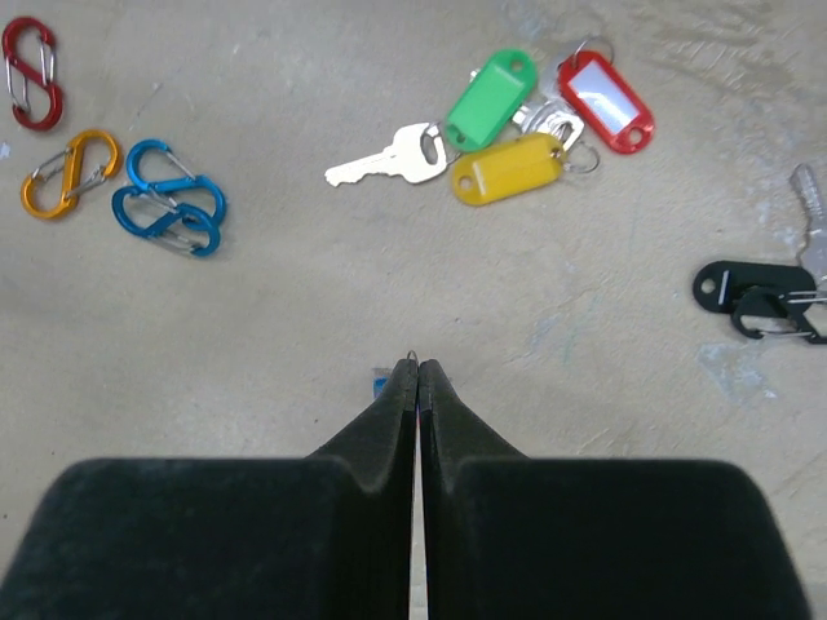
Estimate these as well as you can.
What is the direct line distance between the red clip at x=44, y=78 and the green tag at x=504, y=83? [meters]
0.208 m

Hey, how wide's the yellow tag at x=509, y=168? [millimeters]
22 mm

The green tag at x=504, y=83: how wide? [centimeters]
2.2 cm

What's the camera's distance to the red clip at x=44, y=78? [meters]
0.229 m

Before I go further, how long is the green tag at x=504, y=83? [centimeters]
4.9 cm

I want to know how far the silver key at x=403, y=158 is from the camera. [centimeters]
22.0 cm

